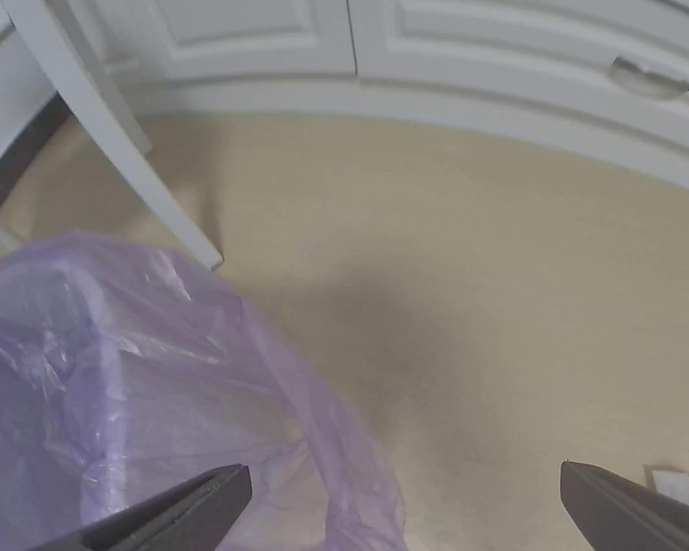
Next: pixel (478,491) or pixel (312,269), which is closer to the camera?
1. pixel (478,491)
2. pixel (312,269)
1
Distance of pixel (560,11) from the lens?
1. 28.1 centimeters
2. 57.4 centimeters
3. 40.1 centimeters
1
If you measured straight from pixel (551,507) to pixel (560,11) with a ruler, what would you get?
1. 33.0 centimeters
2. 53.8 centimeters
2
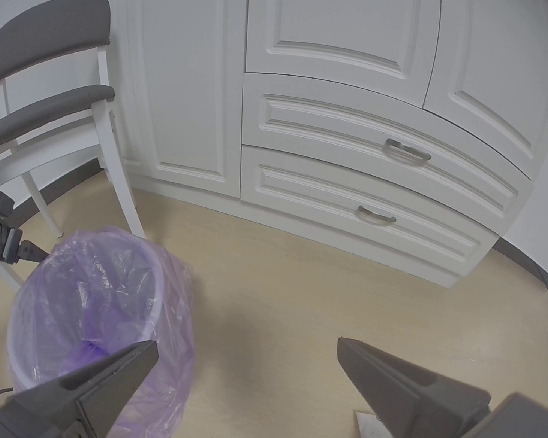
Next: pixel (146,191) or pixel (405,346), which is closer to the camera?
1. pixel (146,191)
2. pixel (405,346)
2
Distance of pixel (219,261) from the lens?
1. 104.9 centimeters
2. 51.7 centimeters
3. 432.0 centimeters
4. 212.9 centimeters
2
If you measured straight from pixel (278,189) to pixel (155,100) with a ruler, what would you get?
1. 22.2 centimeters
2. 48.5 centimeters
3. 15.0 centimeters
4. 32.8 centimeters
2
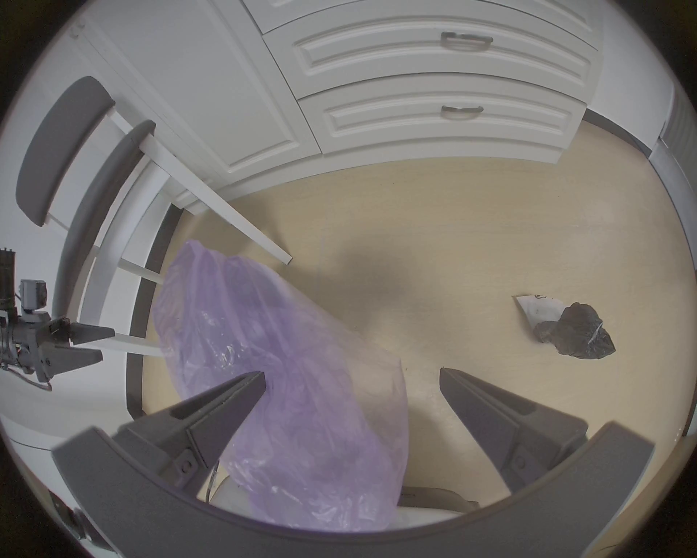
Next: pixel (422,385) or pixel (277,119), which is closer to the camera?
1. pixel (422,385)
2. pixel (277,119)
1
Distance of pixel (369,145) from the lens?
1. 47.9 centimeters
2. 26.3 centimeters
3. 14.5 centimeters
1
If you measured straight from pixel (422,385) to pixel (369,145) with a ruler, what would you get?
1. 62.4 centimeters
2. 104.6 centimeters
1
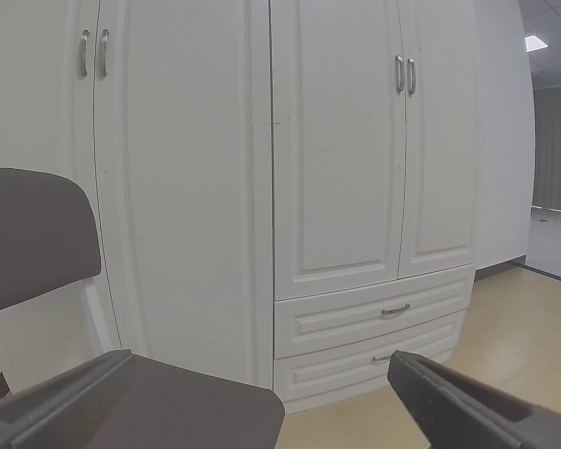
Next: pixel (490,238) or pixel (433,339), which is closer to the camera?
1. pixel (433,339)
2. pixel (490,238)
1
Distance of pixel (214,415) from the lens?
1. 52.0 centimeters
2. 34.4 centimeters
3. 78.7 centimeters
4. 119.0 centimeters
2
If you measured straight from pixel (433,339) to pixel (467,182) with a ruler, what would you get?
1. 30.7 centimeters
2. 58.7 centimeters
2
